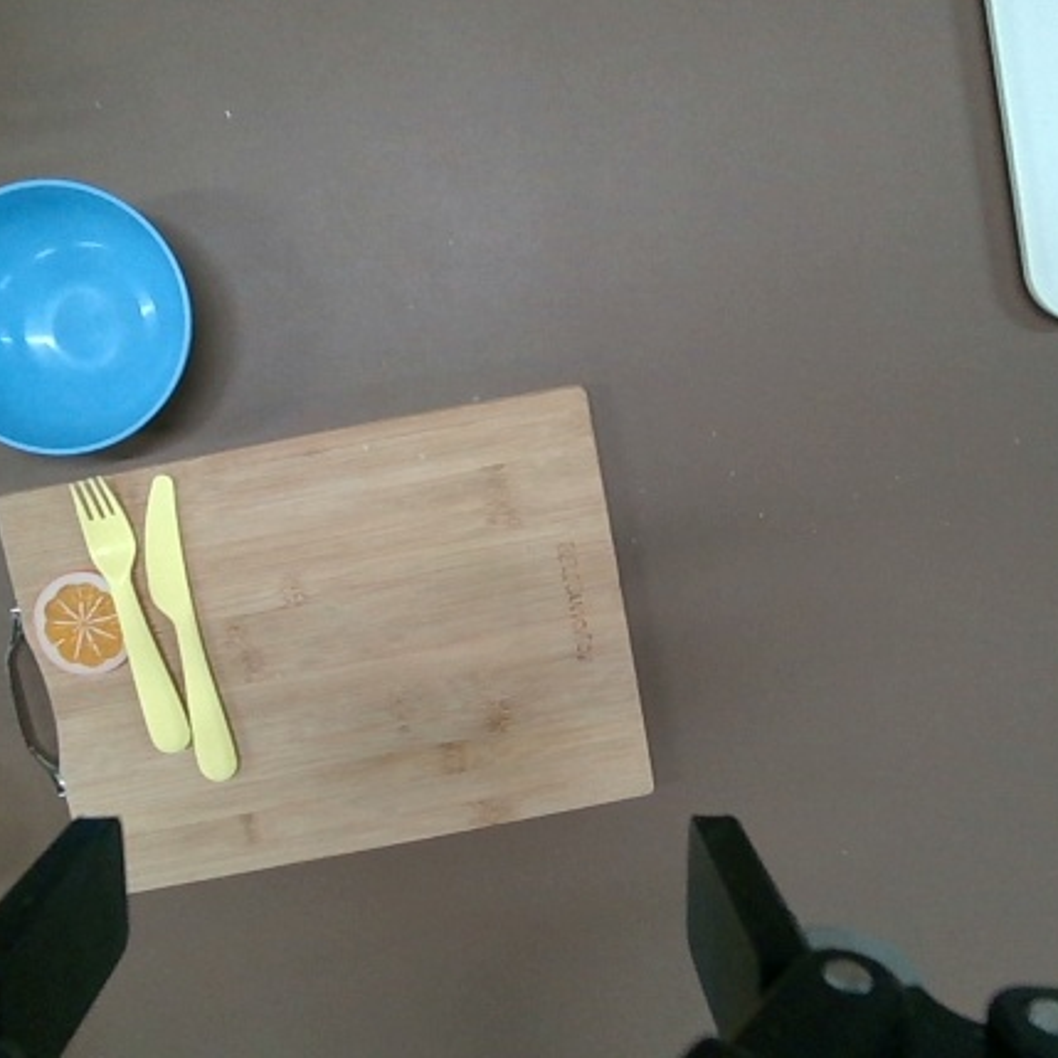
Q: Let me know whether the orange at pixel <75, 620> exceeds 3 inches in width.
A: no
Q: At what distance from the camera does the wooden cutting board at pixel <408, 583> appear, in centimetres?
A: 53.0 centimetres
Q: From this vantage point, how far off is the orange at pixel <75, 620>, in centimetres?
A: 52.3 centimetres
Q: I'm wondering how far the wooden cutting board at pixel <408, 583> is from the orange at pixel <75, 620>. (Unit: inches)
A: 7.2 inches
